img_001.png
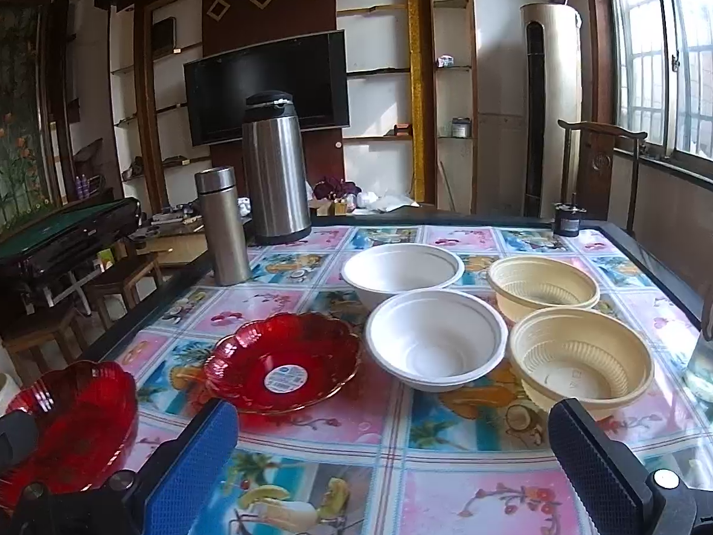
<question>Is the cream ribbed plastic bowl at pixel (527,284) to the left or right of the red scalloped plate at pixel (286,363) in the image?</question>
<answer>right</answer>
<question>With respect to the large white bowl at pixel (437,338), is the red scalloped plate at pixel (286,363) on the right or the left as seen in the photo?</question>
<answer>left</answer>
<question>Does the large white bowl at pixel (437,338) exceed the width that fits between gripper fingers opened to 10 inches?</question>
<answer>no</answer>
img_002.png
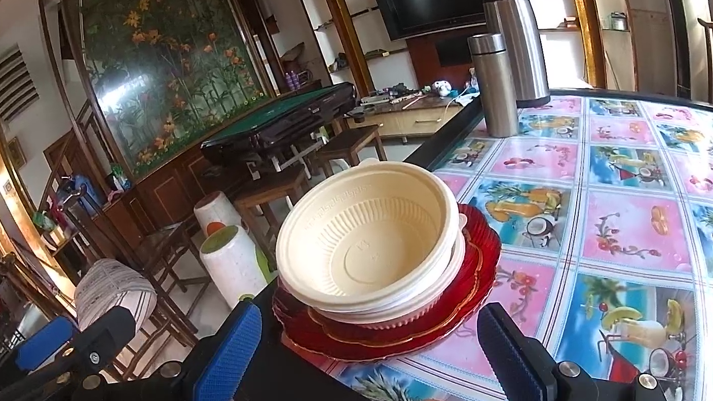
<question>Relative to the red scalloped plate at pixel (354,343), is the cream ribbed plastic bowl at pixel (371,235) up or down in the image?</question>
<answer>up</answer>
